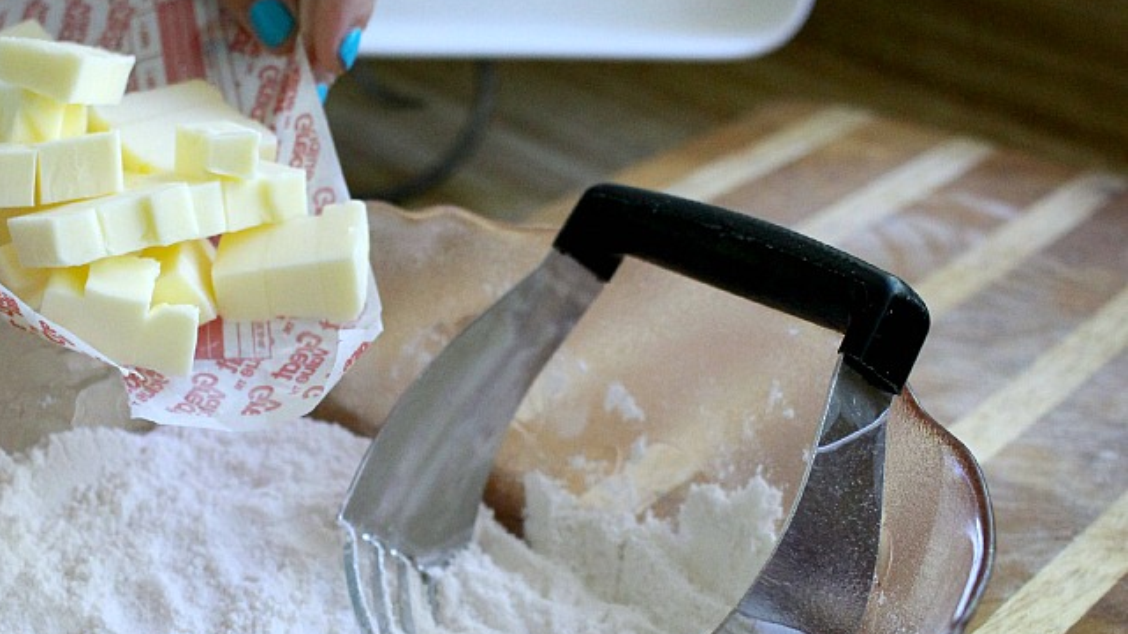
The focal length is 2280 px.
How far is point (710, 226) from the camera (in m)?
0.491
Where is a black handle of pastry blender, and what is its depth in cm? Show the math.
Position in the image: (757, 272)
Opposite edges: (578, 205), (926, 335)
Span in pixels = √((926 − 578)² + (335 − 205)²) = 371 px
Physical span ≈ 7.9 cm
Distance = focal length × physical span / span in pixels = 2280 × 7.9 / 371 = 48.5 cm
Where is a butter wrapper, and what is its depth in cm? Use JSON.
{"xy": [164, 51], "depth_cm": 59.5}
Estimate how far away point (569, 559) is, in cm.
53.7
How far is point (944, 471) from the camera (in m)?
0.451
